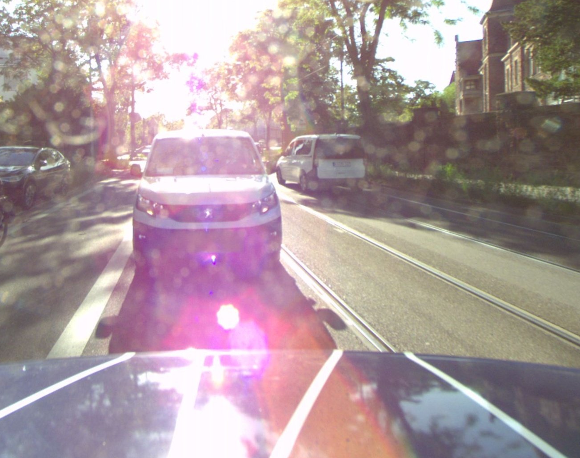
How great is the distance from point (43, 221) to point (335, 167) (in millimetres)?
7455

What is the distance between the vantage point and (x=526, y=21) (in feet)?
55.3

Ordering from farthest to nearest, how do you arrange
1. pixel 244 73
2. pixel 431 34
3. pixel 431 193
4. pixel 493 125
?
pixel 244 73 > pixel 431 34 > pixel 493 125 > pixel 431 193

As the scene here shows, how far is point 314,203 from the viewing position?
456 inches

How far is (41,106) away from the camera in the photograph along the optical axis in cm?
2270

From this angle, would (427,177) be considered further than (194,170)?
Yes

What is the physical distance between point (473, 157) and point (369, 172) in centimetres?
644

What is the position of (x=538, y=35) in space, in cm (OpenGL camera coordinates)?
(825, 668, -1497)

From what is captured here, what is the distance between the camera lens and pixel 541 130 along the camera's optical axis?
1326 cm

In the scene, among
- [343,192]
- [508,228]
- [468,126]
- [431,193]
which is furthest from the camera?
[468,126]

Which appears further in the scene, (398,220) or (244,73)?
(244,73)

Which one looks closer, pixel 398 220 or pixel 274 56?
pixel 398 220

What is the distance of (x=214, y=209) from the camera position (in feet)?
14.2

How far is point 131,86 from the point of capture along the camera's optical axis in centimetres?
3596

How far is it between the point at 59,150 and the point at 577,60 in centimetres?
2753

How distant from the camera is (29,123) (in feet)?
74.2

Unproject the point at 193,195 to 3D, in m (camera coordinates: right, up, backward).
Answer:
(-1.15, 0.37, -4.61)

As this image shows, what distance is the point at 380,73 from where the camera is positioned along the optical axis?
46301mm

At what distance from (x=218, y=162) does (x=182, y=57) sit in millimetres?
31638

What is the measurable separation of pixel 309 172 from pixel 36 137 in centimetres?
2091

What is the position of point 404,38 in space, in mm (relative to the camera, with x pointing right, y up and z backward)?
(5090, 8757, -18850)

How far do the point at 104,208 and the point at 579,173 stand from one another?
1263cm

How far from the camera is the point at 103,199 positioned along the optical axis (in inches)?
476
